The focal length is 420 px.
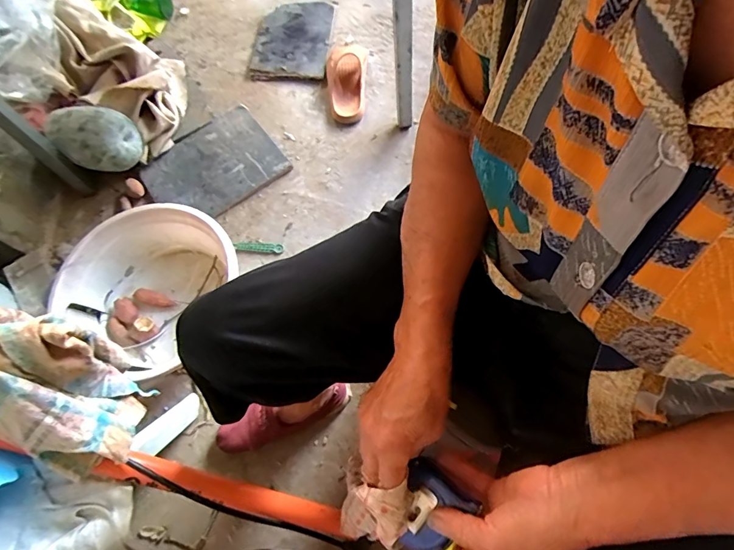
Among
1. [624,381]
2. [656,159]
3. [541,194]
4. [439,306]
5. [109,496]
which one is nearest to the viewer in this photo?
[656,159]

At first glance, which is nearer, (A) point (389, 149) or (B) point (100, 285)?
(B) point (100, 285)

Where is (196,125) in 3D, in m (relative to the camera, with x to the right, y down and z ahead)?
(-0.424, -0.372, 1.034)

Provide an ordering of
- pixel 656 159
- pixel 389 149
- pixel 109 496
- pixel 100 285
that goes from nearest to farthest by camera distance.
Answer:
pixel 656 159, pixel 109 496, pixel 100 285, pixel 389 149

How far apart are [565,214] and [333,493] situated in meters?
0.640

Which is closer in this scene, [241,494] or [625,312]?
[625,312]

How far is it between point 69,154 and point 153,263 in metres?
0.302

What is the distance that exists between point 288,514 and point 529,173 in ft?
1.881

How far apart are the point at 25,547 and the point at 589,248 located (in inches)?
25.78

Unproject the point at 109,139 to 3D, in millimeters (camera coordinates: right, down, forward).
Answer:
(-534, -281, 865)

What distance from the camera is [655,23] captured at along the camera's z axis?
0.145 m

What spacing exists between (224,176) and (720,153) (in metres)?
0.944

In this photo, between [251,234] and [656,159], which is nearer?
[656,159]

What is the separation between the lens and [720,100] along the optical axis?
0.475 ft

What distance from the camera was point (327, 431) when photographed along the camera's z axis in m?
0.737

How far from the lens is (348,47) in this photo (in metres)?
1.094

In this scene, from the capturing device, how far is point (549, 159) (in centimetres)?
24.0

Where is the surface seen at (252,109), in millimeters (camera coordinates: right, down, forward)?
(-289, -416, 1048)

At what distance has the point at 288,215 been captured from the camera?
0.919 meters

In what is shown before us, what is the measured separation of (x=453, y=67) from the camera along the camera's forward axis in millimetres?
284

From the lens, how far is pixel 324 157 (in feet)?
3.201

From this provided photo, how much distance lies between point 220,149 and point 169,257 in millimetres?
284

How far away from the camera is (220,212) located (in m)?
0.926
